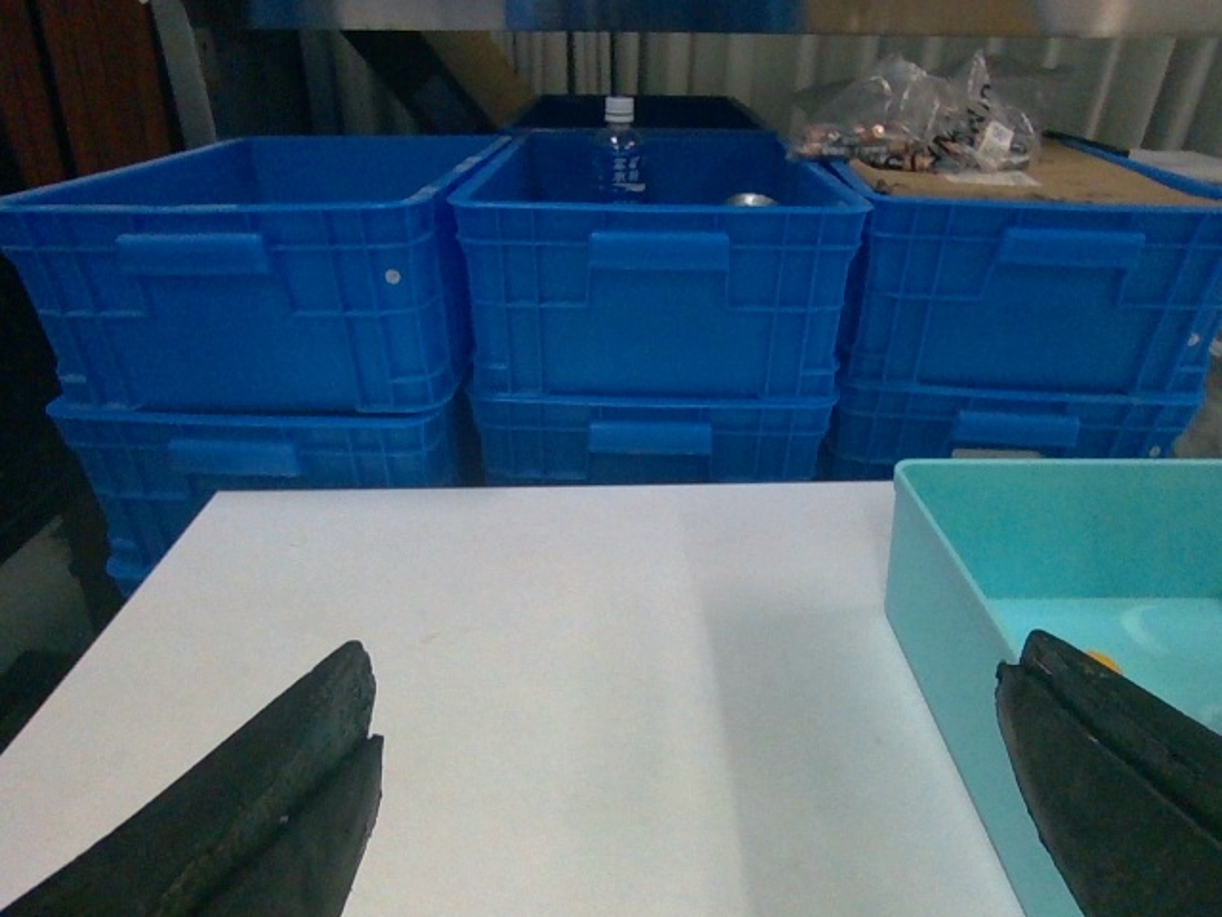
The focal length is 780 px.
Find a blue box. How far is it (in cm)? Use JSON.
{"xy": [541, 440], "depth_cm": 66.3}
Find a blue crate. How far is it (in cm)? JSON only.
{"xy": [270, 272], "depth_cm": 54.0}
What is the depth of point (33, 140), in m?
0.815
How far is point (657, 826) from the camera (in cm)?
35.4
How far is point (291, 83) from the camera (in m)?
1.100
